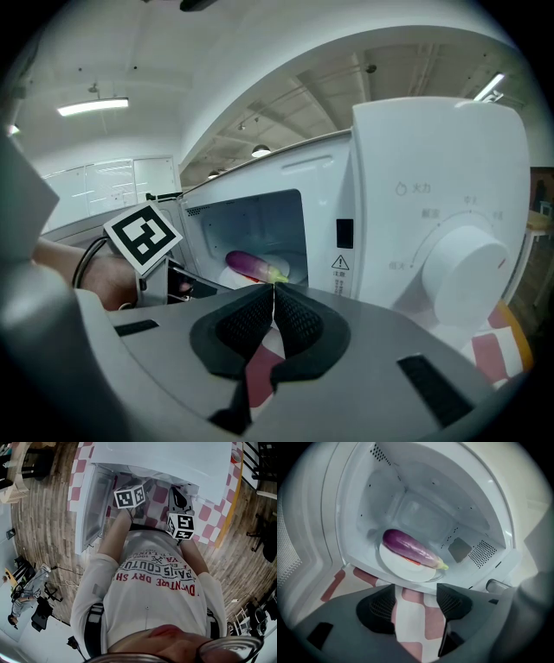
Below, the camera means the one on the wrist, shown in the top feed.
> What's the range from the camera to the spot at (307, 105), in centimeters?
Approximately 326.3 centimeters.
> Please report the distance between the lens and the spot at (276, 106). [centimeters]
It's roughly 314.7 centimeters from the lens.
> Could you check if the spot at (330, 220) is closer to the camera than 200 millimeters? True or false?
True
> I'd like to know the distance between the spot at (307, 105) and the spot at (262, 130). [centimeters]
They're about 188.3 centimeters apart.
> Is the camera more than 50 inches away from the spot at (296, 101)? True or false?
True
